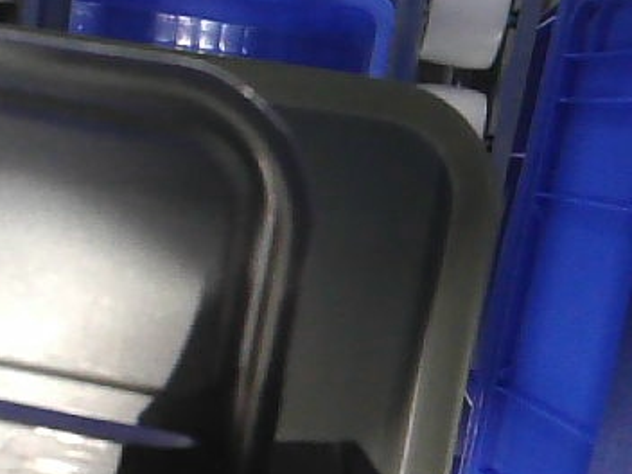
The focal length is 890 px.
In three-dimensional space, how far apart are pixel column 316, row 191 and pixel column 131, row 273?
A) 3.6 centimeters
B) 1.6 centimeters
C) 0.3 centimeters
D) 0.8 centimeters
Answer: A
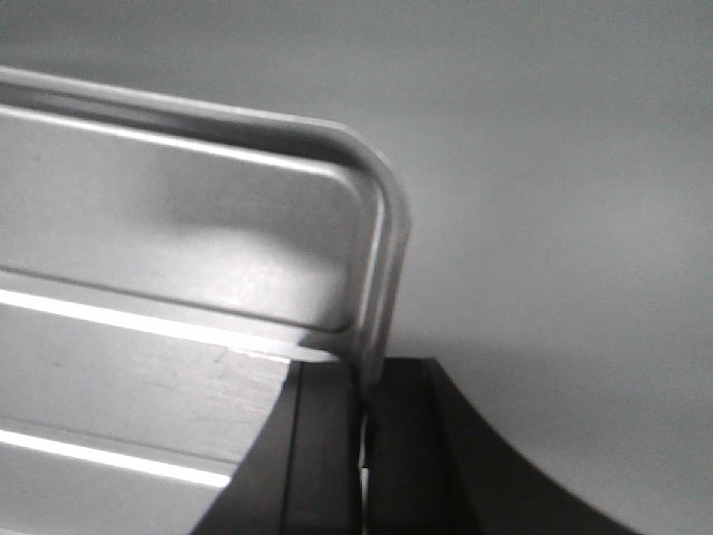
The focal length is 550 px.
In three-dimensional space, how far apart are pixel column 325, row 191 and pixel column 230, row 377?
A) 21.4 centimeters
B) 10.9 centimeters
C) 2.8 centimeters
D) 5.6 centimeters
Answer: D
